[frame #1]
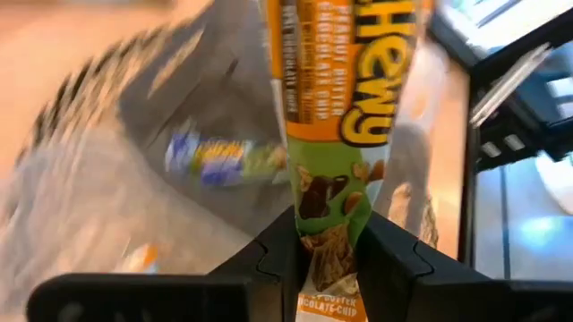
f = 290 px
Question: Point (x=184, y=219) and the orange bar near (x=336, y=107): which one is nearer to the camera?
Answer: orange bar near (x=336, y=107)

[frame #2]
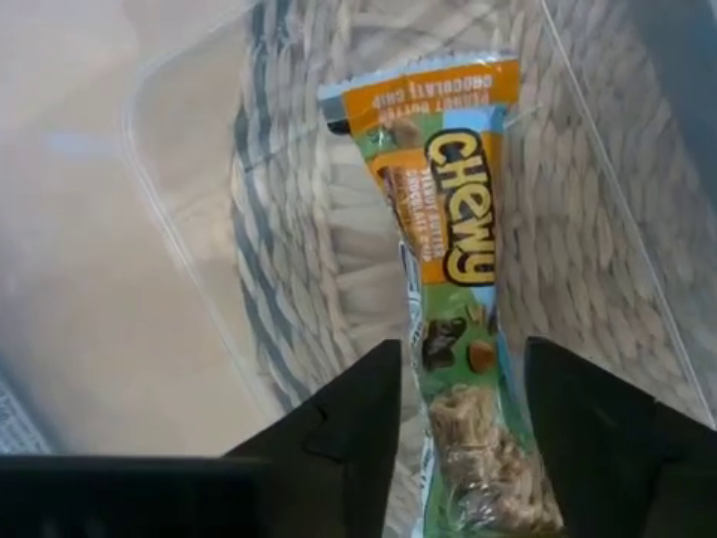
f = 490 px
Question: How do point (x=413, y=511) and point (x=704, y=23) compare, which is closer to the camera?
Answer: point (x=704, y=23)

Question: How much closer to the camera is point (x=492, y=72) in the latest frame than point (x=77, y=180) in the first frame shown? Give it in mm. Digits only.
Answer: 82

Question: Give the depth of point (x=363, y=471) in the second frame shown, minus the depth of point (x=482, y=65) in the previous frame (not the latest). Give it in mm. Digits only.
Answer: -459

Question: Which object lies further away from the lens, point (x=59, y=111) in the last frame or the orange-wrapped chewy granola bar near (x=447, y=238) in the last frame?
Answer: point (x=59, y=111) in the last frame

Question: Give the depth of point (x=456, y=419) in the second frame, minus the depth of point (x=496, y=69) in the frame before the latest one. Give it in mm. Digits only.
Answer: -407

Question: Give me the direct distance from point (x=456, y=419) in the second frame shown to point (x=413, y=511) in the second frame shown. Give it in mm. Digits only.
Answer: 60

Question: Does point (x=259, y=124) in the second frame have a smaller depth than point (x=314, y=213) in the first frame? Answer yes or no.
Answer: No.

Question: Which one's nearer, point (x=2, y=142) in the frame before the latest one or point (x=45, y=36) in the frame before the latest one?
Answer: point (x=2, y=142) in the frame before the latest one

